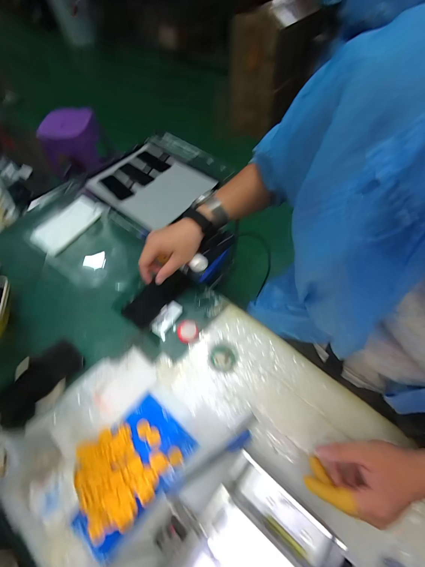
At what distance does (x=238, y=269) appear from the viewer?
27.07 inches

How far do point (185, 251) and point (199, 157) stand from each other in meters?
0.645

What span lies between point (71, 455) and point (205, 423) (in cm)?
19.6

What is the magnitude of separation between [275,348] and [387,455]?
0.196 m

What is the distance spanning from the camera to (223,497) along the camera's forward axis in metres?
0.252

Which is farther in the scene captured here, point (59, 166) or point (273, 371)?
point (59, 166)

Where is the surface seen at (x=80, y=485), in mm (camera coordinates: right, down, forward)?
(-180, 275, 332)

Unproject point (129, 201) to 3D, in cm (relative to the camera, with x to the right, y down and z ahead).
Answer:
(-26.6, -26.1, 78.1)

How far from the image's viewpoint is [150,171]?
846 millimetres

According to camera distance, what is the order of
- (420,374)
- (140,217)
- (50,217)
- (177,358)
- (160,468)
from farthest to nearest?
1. (140,217)
2. (50,217)
3. (177,358)
4. (160,468)
5. (420,374)

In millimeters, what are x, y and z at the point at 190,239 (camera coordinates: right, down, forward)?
(-36, -74, 409)

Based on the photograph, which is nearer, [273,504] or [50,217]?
[273,504]

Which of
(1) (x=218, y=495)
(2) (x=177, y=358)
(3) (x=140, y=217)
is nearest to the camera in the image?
(1) (x=218, y=495)

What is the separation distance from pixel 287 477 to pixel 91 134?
1.575 meters

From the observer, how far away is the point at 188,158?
911 mm

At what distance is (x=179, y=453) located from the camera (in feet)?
1.167

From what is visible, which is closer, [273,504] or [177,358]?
[273,504]

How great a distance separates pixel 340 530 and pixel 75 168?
1.842 meters

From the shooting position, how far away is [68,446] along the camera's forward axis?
352 mm

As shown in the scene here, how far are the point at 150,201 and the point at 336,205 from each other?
66.4 centimetres

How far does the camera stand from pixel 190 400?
1.296 feet

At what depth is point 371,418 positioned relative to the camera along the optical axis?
14.59 inches

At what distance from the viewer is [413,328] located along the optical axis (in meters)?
0.270
